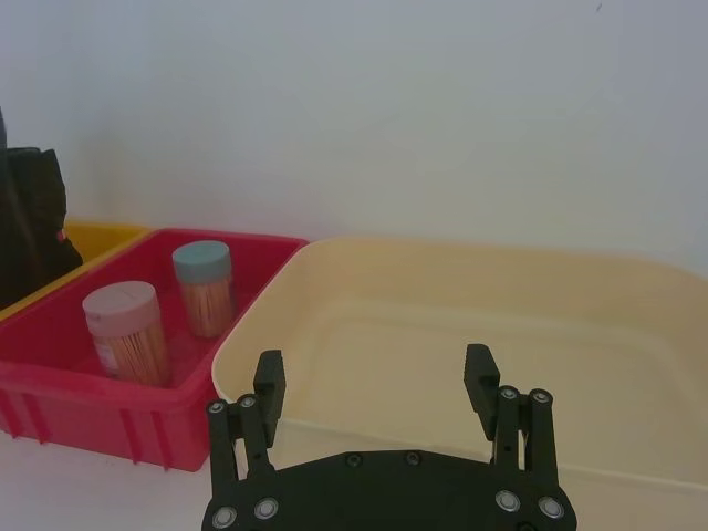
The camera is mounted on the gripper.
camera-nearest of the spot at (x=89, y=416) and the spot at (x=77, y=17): The spot at (x=89, y=416)
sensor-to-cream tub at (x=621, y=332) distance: 41 cm
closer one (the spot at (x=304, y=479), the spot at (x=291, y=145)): The spot at (x=304, y=479)
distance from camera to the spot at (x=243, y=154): 45 cm
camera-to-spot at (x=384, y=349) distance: 40 cm
